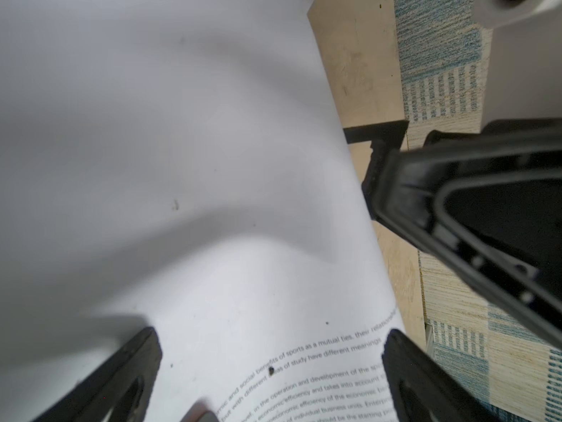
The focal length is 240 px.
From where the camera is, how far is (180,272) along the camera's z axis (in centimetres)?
9.4

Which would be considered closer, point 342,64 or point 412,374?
point 412,374

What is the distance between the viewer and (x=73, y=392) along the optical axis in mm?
57

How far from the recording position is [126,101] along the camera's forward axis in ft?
0.255

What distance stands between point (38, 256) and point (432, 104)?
52.8cm

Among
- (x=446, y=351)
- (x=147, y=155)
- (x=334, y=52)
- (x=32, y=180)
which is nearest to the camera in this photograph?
(x=32, y=180)

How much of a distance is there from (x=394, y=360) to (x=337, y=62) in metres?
0.187

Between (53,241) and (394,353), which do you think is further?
(394,353)

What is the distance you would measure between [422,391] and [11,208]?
0.417 ft

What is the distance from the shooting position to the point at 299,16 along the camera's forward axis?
0.140 metres

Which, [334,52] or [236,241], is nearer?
[236,241]

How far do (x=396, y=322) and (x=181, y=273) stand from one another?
13.2cm

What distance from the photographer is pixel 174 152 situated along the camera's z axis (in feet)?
0.296

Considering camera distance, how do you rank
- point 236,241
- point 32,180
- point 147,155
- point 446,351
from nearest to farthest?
1. point 32,180
2. point 147,155
3. point 236,241
4. point 446,351

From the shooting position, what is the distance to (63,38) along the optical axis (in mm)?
66

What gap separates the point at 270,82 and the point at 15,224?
110 mm

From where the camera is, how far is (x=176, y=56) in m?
0.089

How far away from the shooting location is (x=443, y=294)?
1.726 ft

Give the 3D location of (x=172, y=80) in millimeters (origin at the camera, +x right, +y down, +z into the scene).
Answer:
(-41, -46, 88)

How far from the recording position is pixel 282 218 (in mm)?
129

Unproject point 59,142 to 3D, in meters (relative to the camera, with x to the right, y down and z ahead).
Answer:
(-0.063, -0.018, 0.066)

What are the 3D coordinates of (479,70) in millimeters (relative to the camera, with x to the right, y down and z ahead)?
(310, -206, 378)

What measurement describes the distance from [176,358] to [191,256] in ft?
0.118
